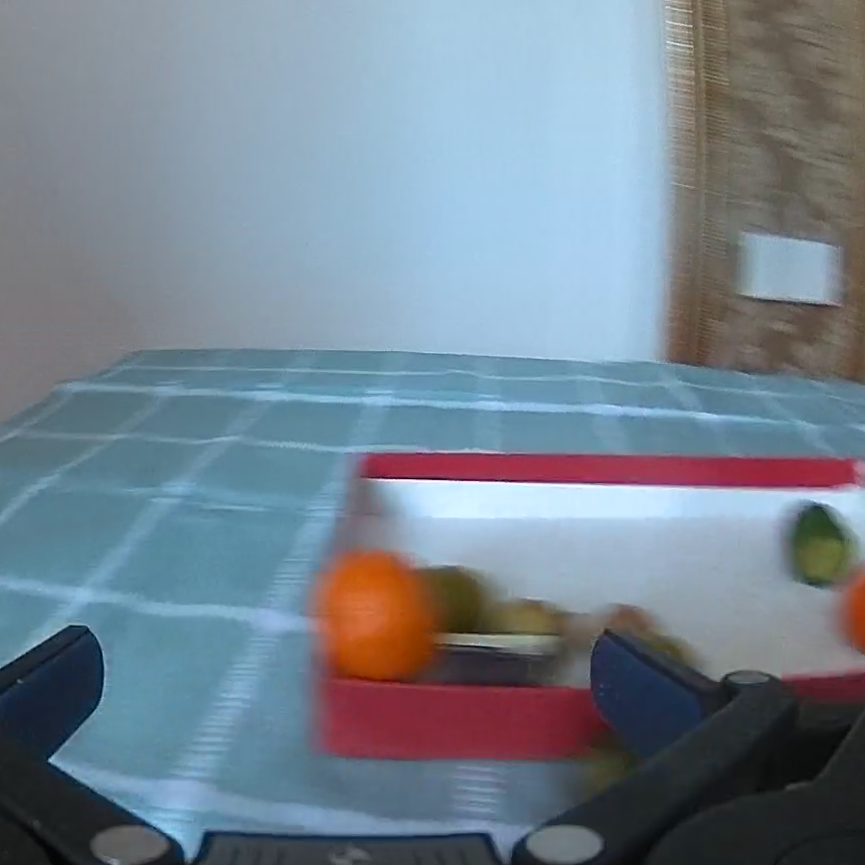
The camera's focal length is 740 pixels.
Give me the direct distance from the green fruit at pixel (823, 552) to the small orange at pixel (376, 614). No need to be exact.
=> They're about 24 cm apart.
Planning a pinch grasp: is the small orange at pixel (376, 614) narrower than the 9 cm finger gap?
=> yes
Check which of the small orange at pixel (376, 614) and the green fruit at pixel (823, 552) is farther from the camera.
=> The green fruit is the more distant one.
